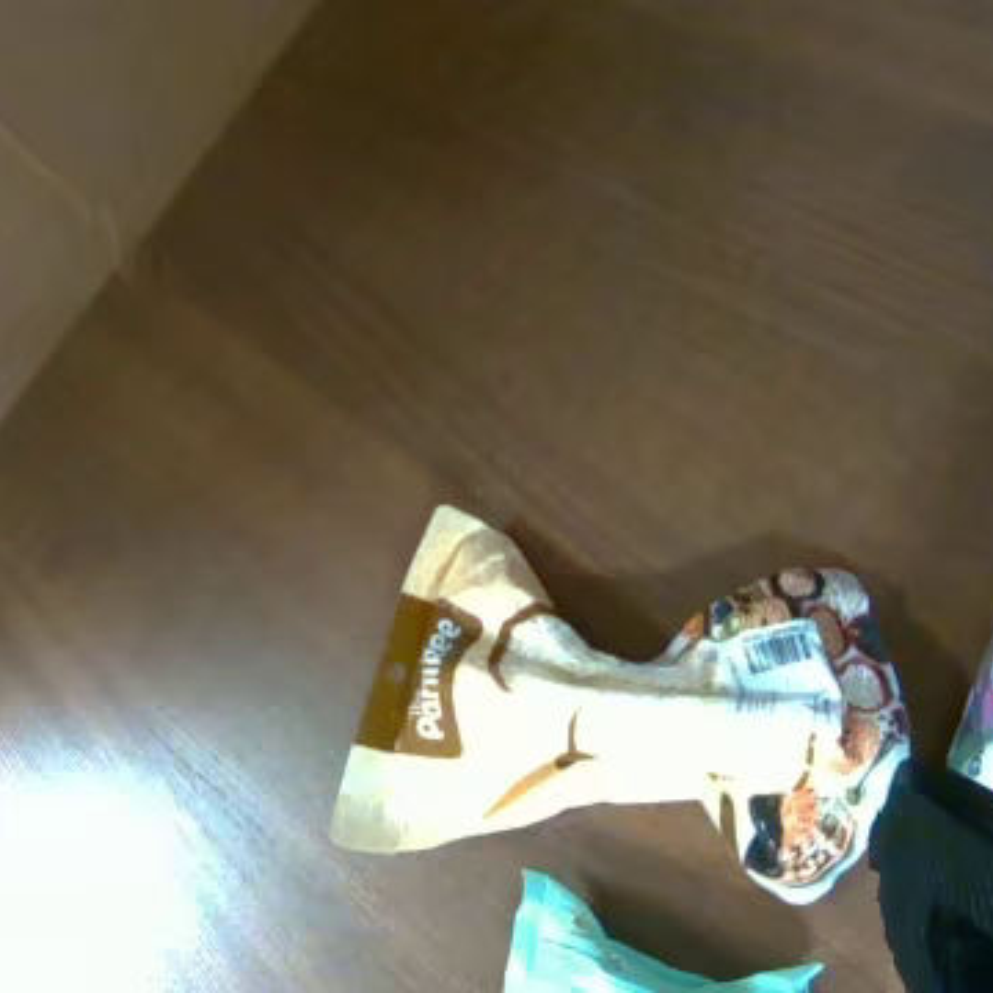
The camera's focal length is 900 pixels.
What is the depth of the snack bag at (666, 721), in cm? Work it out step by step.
True span ≈ 20.8 cm
Edge pixels: (376, 674), (899, 760)
Apparent span = sqrt((899 - 376)^2 + (760 - 674)^2) = 530 px
Depth = focal length * true span / apparent span = 900 * 20.8 / 530 = 35.3 cm
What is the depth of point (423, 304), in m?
0.485
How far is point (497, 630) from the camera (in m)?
0.382
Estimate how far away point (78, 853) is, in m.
0.463
